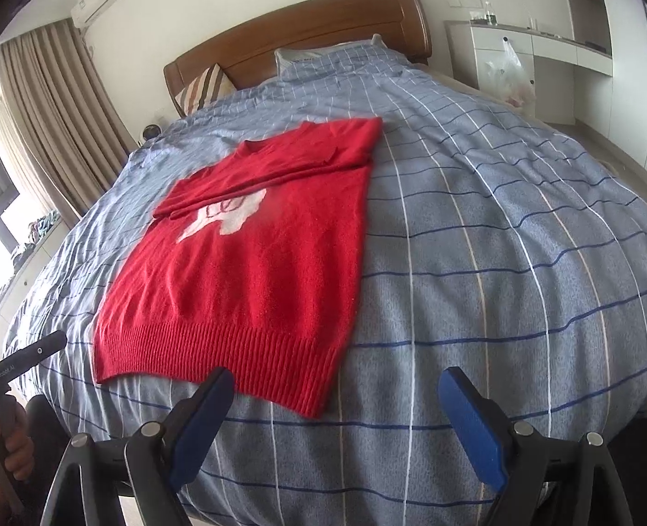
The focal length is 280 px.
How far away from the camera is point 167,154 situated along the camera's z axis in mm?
984

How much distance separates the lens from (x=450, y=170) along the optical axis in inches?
11.01

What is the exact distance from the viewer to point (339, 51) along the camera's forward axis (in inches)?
49.85

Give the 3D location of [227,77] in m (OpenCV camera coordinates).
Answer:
(-0.658, -1.275, 1.556)

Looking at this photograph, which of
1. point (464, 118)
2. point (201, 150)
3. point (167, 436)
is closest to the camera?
point (167, 436)

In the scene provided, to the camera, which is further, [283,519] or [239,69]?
[239,69]

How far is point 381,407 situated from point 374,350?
36 mm

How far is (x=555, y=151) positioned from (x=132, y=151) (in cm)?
289.6

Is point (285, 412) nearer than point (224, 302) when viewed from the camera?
Yes

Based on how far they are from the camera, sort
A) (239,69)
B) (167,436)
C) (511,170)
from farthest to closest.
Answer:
1. (239,69)
2. (511,170)
3. (167,436)

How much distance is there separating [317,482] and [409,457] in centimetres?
6.7

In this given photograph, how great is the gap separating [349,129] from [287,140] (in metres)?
0.120

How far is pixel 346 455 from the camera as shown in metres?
0.150

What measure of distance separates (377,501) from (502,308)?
152 millimetres

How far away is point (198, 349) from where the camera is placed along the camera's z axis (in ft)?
0.657

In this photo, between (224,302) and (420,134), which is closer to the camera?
(224,302)

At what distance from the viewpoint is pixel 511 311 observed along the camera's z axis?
153 millimetres

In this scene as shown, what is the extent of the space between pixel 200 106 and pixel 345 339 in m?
1.992

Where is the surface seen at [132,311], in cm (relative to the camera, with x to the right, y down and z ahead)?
(-20.9, 4.6, 25.5)

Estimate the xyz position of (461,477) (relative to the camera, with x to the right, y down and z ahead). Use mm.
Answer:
(80, 122, 114)

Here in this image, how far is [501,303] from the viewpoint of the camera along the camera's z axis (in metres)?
0.159

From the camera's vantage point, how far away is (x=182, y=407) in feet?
0.243

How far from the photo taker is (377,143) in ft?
1.273
